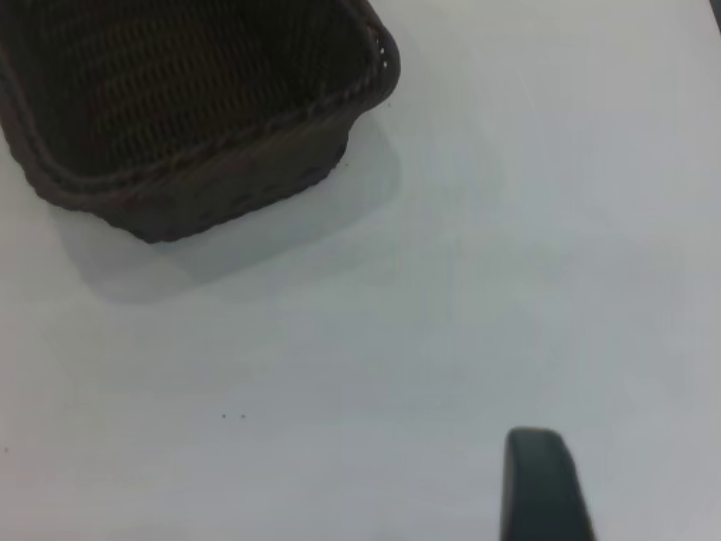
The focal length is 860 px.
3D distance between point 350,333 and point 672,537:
196 mm
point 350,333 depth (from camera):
483 mm
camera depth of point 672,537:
433 mm
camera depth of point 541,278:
510 mm
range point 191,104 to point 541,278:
242 mm
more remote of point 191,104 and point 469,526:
Point 191,104
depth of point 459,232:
523 mm
